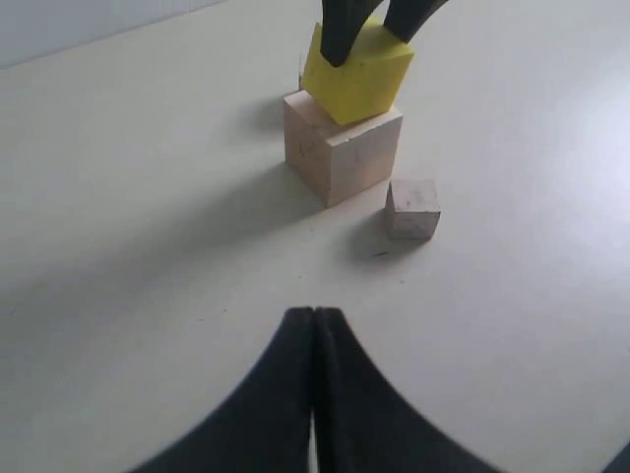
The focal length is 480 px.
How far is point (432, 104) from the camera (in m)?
0.575
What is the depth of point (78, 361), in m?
0.368
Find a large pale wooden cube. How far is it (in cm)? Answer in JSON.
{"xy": [340, 160], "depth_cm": 42.7}
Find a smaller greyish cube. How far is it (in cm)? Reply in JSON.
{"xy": [411, 206], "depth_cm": 42.1}
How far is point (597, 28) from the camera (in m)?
0.691
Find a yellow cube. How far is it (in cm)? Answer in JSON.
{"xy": [355, 91], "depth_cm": 38.4}
